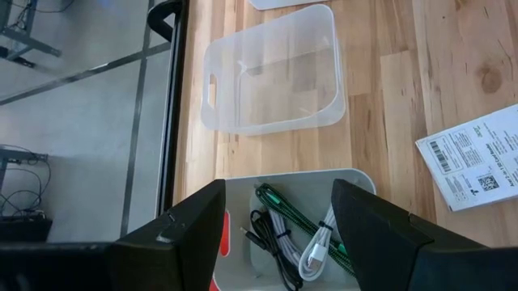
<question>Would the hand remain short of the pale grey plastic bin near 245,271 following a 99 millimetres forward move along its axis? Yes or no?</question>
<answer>yes</answer>
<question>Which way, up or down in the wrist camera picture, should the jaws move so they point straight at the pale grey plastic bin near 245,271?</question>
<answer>The gripper should go down.</answer>
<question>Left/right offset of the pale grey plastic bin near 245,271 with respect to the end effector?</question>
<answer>Looks like 32 millimetres left.</answer>
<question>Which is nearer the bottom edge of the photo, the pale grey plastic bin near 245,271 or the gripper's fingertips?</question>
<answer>The pale grey plastic bin near 245,271 is closer to the bottom edge than the gripper's fingertips.</answer>
